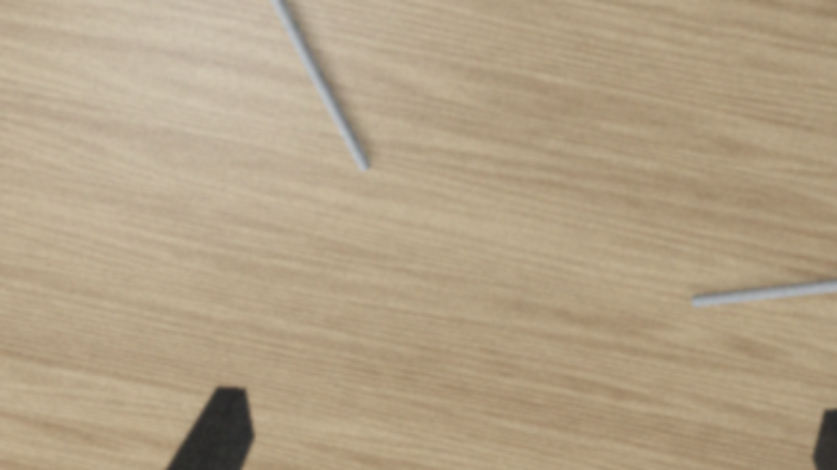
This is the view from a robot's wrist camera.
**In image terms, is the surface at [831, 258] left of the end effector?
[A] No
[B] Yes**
A

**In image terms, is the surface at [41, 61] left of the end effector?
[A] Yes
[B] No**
A

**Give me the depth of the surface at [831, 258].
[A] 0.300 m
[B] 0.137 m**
A

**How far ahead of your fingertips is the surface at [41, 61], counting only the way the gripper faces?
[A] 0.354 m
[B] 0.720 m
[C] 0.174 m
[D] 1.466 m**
C

